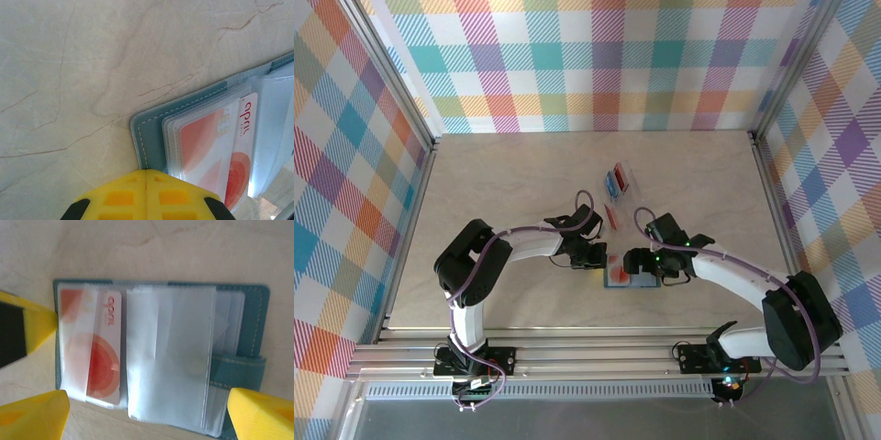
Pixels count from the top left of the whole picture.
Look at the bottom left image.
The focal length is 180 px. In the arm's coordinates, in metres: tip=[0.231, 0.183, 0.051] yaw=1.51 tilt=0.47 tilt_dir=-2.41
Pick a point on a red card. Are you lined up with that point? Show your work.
Red card: at (108, 371)
Going straight down, the gripper lands at: (160, 379)
Error right in the picture ≈ -0.042 m
Error up in the picture ≈ -0.001 m
Picture right, in the arm's axes = (cos(yaw), sin(yaw)) = (cos(1.51), sin(1.51)) = (0.061, 0.998)
Picture up, in the arm's axes = (-sin(yaw), cos(yaw)) = (-0.998, 0.061)
Move = error right × picture right + error up × picture up = -0.042 × (0.061, 0.998) + (-0.001) × (-0.998, 0.061) = (-0.002, -0.042) m
Goal = tip + move = (0.231, 0.183) + (-0.002, -0.042) = (0.229, 0.141) m
Distance to move = √((-0.002)² + (-0.042)²) = 0.042 m
Lined up (within 0.02 m)? 0.042 ≥ 0.02, so no
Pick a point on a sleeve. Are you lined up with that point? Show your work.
Sleeve: at (78, 339)
Going straight down, the gripper lands at: (160, 379)
Error right in the picture ≈ -0.067 m
Error up in the picture ≈ 0.023 m
Picture right, in the arm's axes = (cos(yaw), sin(yaw)) = (cos(1.51), sin(1.51)) = (0.061, 0.998)
Picture up, in the arm's axes = (-sin(yaw), cos(yaw)) = (-0.998, 0.061)
Move = error right × picture right + error up × picture up = -0.067 × (0.061, 0.998) + 0.023 × (-0.998, 0.061) = (-0.027, -0.065) m
Goal = tip + move = (0.231, 0.183) + (-0.027, -0.065) = (0.204, 0.118) m
Distance to move = √((-0.027)² + (-0.065)²) = 0.070 m
Lined up (within 0.02 m)? 0.070 ≥ 0.02, so no
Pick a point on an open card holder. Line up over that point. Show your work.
Open card holder: at (250, 325)
Going straight down, the gripper lands at: (160, 379)
Error right in the picture ≈ 0.052 m
Error up in the picture ≈ 0.035 m
Picture right, in the arm's axes = (cos(yaw), sin(yaw)) = (cos(1.51), sin(1.51)) = (0.061, 0.998)
Picture up, in the arm's axes = (-sin(yaw), cos(yaw)) = (-0.998, 0.061)
Move = error right × picture right + error up × picture up = 0.052 × (0.061, 0.998) + 0.035 × (-0.998, 0.061) = (-0.032, 0.054) m
Goal = tip + move = (0.231, 0.183) + (-0.032, 0.054) = (0.199, 0.237) m
Distance to move = √((-0.032)² + 0.054²) = 0.063 m
Lined up already (within 0.02 m)? 0.063 ≥ 0.02, so no
